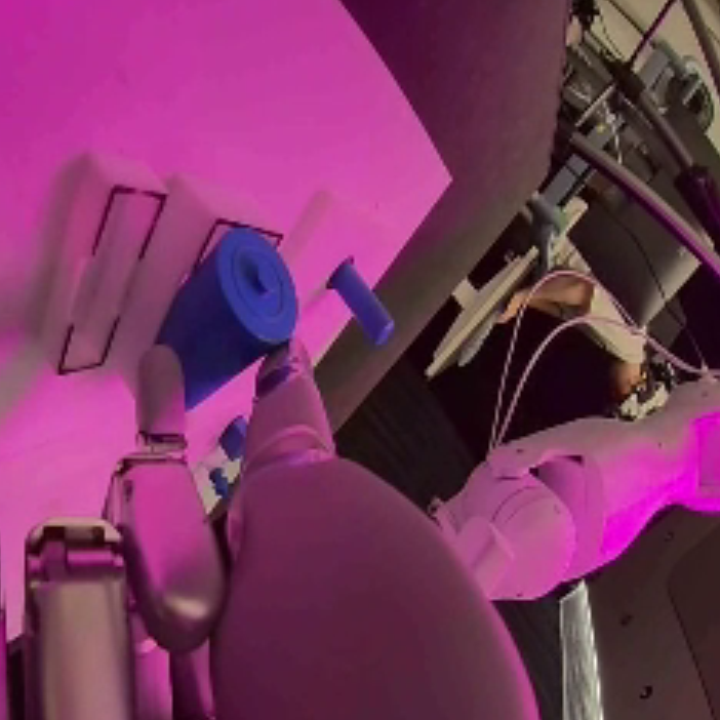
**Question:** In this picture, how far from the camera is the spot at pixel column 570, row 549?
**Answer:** Roughly 32.6 centimetres.

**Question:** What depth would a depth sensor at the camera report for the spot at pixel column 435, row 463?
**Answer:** Roughly 213.5 centimetres.

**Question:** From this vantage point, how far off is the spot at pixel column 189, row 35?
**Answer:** Roughly 9.2 centimetres.

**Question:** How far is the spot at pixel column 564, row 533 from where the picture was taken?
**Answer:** Roughly 32.2 centimetres.

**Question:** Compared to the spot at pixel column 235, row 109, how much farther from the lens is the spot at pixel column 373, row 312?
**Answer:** Roughly 11.9 centimetres.

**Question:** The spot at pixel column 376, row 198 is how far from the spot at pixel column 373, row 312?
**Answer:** Roughly 5.4 centimetres.

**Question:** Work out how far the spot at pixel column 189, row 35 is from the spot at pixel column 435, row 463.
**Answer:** Roughly 214.4 centimetres.

